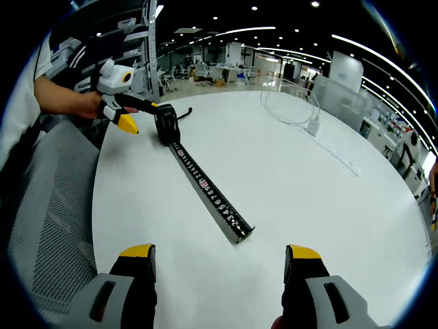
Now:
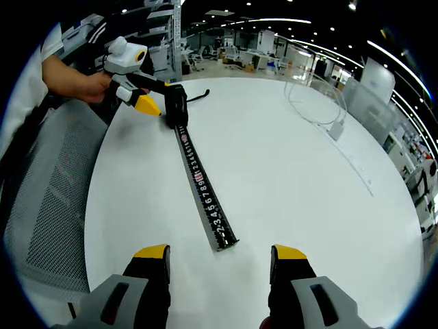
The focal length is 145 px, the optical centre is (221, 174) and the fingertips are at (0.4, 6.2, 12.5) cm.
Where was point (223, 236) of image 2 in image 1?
[239, 229]
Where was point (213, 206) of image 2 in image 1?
[223, 205]
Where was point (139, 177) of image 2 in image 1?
[143, 192]
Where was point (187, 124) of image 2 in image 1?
[180, 140]
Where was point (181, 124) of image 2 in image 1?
[174, 141]
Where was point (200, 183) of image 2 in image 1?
[206, 188]
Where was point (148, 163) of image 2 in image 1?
[148, 179]
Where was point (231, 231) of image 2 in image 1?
[245, 222]
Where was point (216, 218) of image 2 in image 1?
[229, 215]
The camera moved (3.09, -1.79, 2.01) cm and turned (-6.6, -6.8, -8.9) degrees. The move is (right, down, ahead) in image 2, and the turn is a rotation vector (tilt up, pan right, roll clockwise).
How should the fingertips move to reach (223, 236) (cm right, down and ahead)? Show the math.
Same point in image 1: (239, 229)
Lens distortion: small
Without the rotation = (239, 229) rotated by (6.6, 6.8, 8.9) degrees = (248, 215)
Parallax in x = 248 − 223 = 25 px
Pixels from centre = 248 − 221 = 27 px
Depth = (focal length × move right − pixels from centre × move ahead) ÷ parallax = (145 × 3.09 − 27 × 2.01) ÷ 25 = (448.05 − 54.27) ÷ 25 = 393.78 ÷ 25 = 15.8 cm
Right of the camera ≈ 0.3 cm
Down from the camera ≈ 7.3 cm
From the fingertips = (right, down, depth) − fingertips = (0.3, 7.3, 15.8) − (0.4, 6.2, 12.5) = (-0.1, 1.1, 3.3) cm
Would the fingertips close on that exact spot? no
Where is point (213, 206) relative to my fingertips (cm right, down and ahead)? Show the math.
Same point in image 1: (223, 205)
Lens distortion: small
Without the rotation = (223, 205) rotated by (6.6, 6.8, 8.9) degrees = (237, 189)
Parallax in x = 237 − 213 = 24 px
Pixels from centre = 237 − 221 = 16 px
Depth = (focal length × move right − pixels from centre × move ahead) ÷ parallax = (145 × 3.09 − 16 × 2.01) ÷ 24 = (448.05 − 32.16) ÷ 24 = 415.89 ÷ 24 = 17.3 cm
Right of the camera = (x − centre x) × depth ÷ focal length = (213 − 221) × 17.3 ÷ 145 = -1.0 cm
Down from the camera = (y − centre y) × depth ÷ focal length = (206 − 174) × 17.3 ÷ 145 = 3.8 cm
From the fingertips = (right, down, depth) − fingertips = (-1.0, 3.8, 17.3) − (0.4, 6.2, 12.5) = (-1.4, -2.4, 4.8) cm
Would the fingertips close on that exact spot? no
